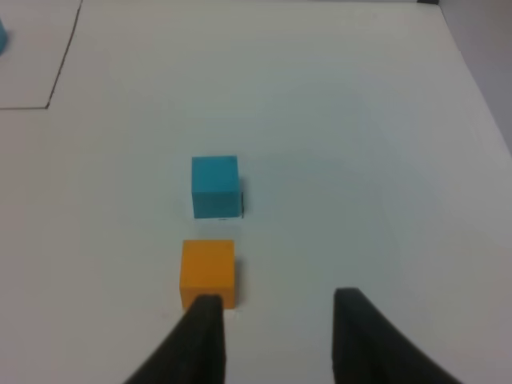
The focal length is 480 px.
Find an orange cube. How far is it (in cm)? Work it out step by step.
Location: (209, 273)
Opposite edges: (180, 275), (236, 273)
Apparent span = √((236 − 180)² + (275 − 273)²) = 56 px
Real span ≈ 4.1 cm
Depth = focal length × real span / apparent span = 480 × 4.1 / 56 = 35.1 cm
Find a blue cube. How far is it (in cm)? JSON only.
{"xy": [214, 186], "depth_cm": 40.2}
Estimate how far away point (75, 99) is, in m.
0.526
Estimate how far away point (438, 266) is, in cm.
40.4
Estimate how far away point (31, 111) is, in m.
0.511
